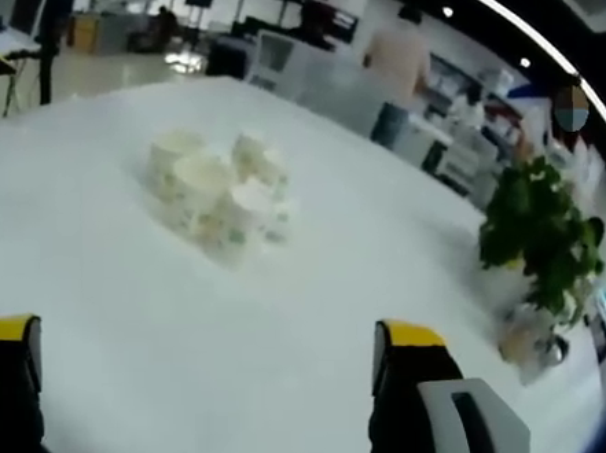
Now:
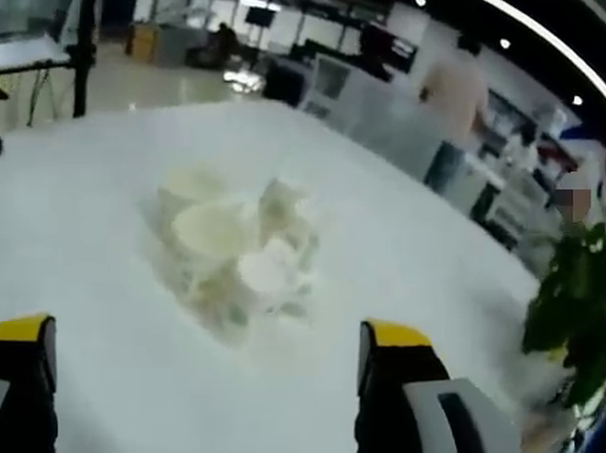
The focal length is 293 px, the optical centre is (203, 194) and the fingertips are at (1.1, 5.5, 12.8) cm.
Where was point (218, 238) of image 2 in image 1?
[210, 178]
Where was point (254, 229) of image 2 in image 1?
[233, 174]
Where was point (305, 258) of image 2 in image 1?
[278, 193]
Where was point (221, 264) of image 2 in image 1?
[217, 199]
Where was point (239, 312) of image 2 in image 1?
[237, 233]
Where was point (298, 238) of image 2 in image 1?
[270, 179]
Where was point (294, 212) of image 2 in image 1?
[263, 157]
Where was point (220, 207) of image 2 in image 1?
[204, 157]
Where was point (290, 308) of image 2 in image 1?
[273, 236]
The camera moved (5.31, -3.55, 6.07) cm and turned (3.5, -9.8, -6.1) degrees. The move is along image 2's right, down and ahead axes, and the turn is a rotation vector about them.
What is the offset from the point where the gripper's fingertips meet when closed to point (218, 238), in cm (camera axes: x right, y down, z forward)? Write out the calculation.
Same point in image 1: (210, 178)
Lens distortion: small
Corrected for the turn = (210, 178) rotated by (-3.5, 9.8, 6.1) degrees = (261, 199)
Disparity in x = 261 - 218 = 43 px
Pixels from centre = 261 - 203 = 58 px
Depth = (focal length * move right - pixels from centre * move ahead) / disparity = (293 * 5.31 - 58 * 6.07) / 43 = (1555.83 - 352.06) / 43 = 1203.77 / 43 = 28.0 cm
Right of the camera = (x - centre x) * depth / focal length = (218 - 203) * 28.0 / 293 = 1.4 cm
Down from the camera = (y - centre y) * depth / focal length = (238 - 194) * 28.0 / 293 = 4.2 cm
Offset = (right, down, depth) - fingertips = (1.4, 4.2, 28.0) - (1.1, 5.5, 12.8) = (0.3, -1.3, 15.2) cm
Is that point where the fingertips would close? no
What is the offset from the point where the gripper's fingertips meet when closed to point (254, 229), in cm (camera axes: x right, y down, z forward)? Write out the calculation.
Same point in image 1: (233, 174)
Lens distortion: small
Corrected for the turn = (233, 174) rotated by (-3.5, 9.8, 6.1) degrees = (286, 198)
Disparity in x = 286 - 254 = 32 px
Pixels from centre = 286 - 203 = 83 px
Depth = (focal length * move right - pixels from centre * move ahead) / disparity = (293 * 5.31 - 83 * 6.07) / 32 = (1555.83 - 503.81) / 32 = 1052.02 / 32 = 32.9 cm
Right of the camera ~ 5.9 cm
Down from the camera ~ 4.1 cm
Offset = (right, down, depth) - fingertips = (5.9, 4.1, 32.9) - (1.1, 5.5, 12.8) = (4.8, -1.4, 20.1) cm
Is that point where the fingertips would close? no
